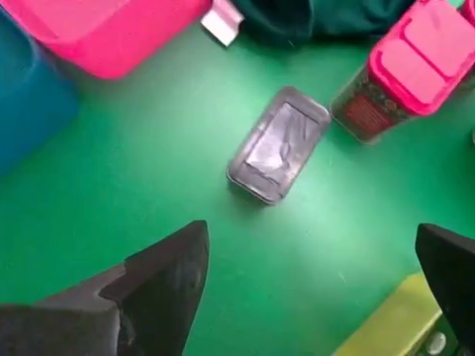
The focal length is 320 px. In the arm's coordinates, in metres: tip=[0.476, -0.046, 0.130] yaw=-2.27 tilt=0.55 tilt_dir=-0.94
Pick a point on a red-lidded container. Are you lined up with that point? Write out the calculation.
Red-lidded container: pixel (426, 54)
Spot straight below the gripper: (275, 234)
Gap right in the image ≈ 0.072 m
Gap up in the image ≈ 0.097 m
Image right, in the arm's axes = (cos(yaw), sin(yaw)) = (cos(-2.27), sin(-2.27)) = (-0.644, -0.765)
Image up, in the arm's axes = (-sin(yaw), cos(yaw)) = (0.765, -0.644)
Move = gap right × image right + gap up × image up = 0.072 × (-0.644, -0.765) + 0.097 × (0.765, -0.644) = (0.028, -0.118) m
Target = tip + move = (0.476, -0.046) + (0.028, -0.118) = (0.504, -0.164) m
Distance to move = √(0.028² + (-0.118)²) = 0.121 m
Lined up (within 0.02 m)? 0.121 ≥ 0.02, so no
